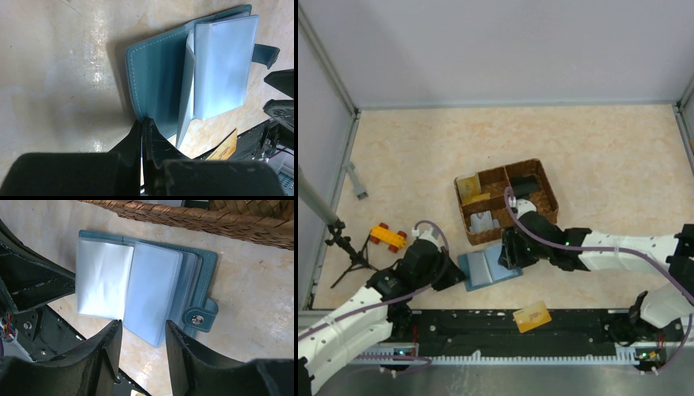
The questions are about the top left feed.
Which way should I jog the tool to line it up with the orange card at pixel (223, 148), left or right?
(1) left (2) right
2
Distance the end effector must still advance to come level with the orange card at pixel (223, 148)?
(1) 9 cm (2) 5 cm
2
